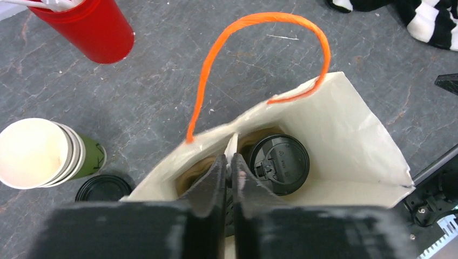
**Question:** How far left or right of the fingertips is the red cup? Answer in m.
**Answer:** 0.208 m left.

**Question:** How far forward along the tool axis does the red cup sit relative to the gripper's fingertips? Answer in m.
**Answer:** 0.267 m.

